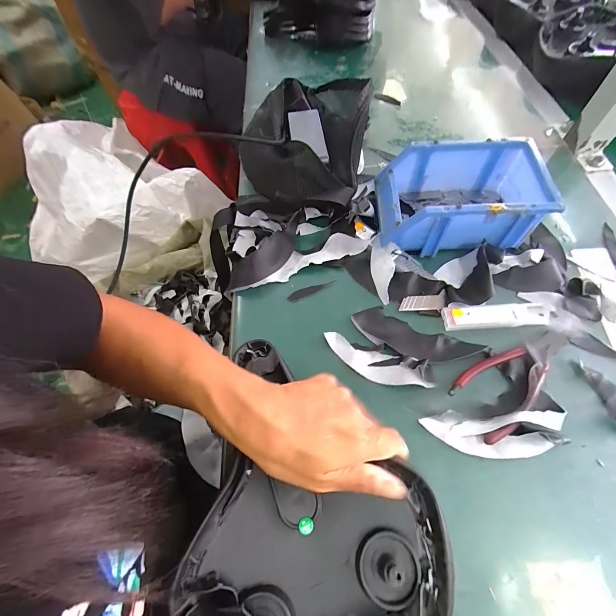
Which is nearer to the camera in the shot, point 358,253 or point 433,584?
point 433,584

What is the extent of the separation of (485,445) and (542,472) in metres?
0.050

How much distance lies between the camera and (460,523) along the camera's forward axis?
25.7 cm

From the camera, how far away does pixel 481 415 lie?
0.934 ft

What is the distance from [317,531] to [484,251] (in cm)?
32.9

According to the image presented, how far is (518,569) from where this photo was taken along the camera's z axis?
0.240 meters

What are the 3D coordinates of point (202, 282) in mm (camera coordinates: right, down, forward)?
(-283, -70, 815)

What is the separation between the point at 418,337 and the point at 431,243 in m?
0.117

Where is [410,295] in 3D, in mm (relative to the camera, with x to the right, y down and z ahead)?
(119, -15, 353)

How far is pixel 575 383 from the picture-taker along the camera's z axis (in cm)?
30.0

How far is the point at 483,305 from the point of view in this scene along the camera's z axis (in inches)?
13.23

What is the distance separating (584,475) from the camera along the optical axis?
0.264m

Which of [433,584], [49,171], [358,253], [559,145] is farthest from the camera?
[49,171]

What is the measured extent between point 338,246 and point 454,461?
0.851ft

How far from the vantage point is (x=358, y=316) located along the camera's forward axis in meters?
0.347

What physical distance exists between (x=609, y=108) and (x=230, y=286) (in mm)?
550

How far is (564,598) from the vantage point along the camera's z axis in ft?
0.754

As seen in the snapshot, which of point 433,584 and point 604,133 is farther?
point 604,133

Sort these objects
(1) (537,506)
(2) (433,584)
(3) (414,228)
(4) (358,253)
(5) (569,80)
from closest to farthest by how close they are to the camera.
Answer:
(2) (433,584), (1) (537,506), (3) (414,228), (4) (358,253), (5) (569,80)

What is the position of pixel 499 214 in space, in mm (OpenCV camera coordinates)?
(210, -102, 331)

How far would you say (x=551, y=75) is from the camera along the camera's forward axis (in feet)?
1.829

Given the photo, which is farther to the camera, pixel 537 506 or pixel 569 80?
pixel 569 80

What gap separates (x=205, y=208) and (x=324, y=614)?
1.083 m
